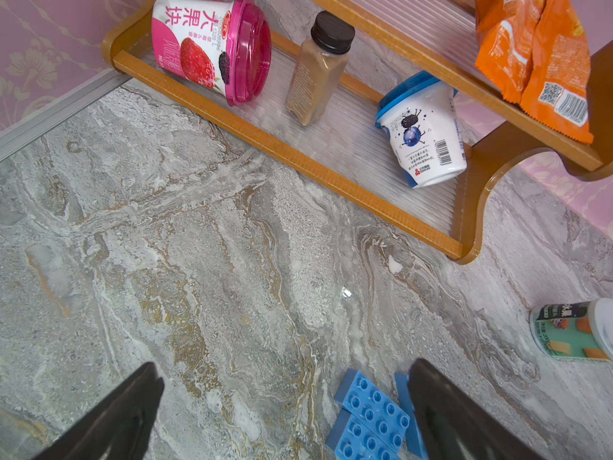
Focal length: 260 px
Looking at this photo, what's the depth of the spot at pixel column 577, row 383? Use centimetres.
~36.3 cm.
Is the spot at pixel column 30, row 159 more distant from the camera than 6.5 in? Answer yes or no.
Yes.
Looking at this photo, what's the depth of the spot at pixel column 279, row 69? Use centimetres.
~36.8 cm.
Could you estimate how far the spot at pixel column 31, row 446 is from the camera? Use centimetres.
~16.7 cm.
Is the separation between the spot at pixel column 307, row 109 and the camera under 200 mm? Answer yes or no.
No.
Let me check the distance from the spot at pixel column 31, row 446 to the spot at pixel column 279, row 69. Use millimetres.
~440 mm.
